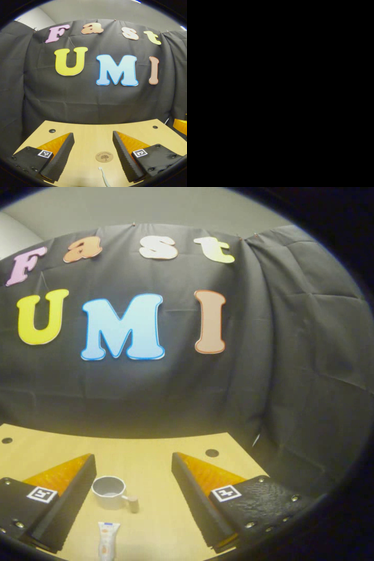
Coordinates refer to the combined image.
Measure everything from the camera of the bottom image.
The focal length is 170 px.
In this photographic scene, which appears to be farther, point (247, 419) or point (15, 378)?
point (247, 419)

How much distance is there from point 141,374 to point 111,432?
0.354 metres

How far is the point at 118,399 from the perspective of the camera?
26.90 inches

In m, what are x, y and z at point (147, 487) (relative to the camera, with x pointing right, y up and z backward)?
(-0.092, -0.399, -0.394)

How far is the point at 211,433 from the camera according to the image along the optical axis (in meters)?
0.869

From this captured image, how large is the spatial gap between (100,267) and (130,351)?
0.530m

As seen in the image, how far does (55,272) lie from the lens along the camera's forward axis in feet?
1.638

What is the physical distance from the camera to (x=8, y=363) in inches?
18.39

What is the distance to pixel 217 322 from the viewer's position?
77.7 cm

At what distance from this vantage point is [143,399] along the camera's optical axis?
71.4 centimetres

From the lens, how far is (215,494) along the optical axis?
69mm

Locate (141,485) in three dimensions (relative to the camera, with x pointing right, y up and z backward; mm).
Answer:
(-109, -397, -397)

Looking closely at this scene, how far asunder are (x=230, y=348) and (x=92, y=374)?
2.225 ft

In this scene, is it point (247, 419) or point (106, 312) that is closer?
point (106, 312)

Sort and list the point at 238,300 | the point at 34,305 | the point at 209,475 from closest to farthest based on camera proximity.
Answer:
the point at 209,475
the point at 34,305
the point at 238,300

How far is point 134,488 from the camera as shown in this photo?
14.84 inches

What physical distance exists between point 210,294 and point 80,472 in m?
0.876
